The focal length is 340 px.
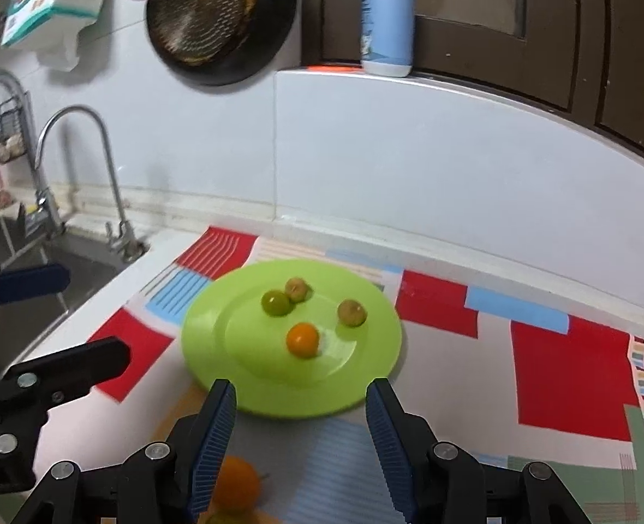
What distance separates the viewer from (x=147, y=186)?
517 mm

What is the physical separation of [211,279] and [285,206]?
0.459 ft

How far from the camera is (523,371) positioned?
30.4 centimetres

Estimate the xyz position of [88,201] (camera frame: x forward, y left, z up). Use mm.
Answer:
(575, 483, 139)

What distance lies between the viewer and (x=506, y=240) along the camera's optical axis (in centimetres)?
37.0

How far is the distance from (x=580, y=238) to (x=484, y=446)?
0.910 ft

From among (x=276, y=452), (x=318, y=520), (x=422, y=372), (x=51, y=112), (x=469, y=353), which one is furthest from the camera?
(x=51, y=112)

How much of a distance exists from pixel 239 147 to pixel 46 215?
0.446 m

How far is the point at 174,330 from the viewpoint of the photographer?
1.078 ft

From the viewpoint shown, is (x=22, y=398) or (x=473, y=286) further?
(x=473, y=286)

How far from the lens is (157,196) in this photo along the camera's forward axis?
0.516 m

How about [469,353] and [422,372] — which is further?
[469,353]

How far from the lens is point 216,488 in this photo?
0.171 m

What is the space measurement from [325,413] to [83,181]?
670 millimetres

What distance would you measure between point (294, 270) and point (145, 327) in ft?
0.608

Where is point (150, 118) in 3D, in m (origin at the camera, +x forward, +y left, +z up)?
(0.443, 0.260, 0.231)

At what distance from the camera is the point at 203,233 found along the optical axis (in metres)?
0.504

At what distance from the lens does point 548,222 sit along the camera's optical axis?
0.337 m

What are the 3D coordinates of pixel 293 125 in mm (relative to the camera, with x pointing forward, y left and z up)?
(390, 32, 168)

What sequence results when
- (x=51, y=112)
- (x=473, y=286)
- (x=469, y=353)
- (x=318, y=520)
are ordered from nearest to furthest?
1. (x=318, y=520)
2. (x=469, y=353)
3. (x=473, y=286)
4. (x=51, y=112)

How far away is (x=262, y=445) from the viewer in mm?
232

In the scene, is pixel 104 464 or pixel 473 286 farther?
pixel 473 286

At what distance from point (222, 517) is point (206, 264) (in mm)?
321
